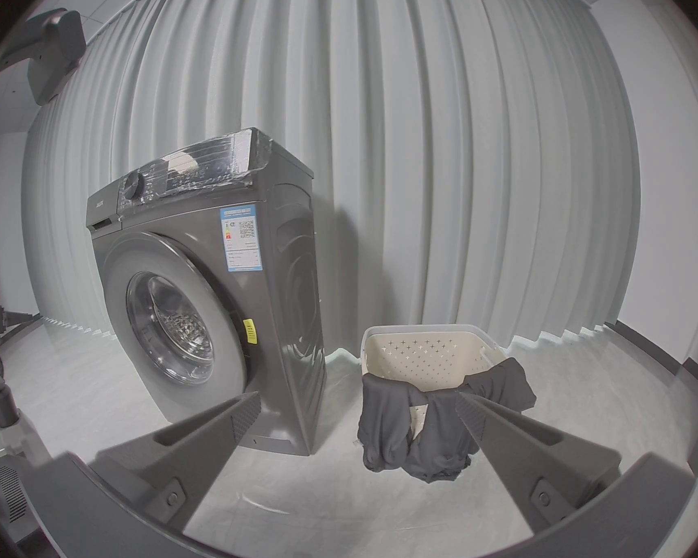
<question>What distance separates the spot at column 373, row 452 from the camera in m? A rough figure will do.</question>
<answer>0.39 m</answer>
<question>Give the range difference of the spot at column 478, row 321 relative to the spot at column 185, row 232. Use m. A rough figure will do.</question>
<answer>0.60 m</answer>
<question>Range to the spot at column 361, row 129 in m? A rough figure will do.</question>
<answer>0.70 m</answer>
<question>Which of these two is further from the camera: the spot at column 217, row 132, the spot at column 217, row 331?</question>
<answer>the spot at column 217, row 132</answer>
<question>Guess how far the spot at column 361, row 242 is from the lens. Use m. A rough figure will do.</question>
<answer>0.83 m</answer>
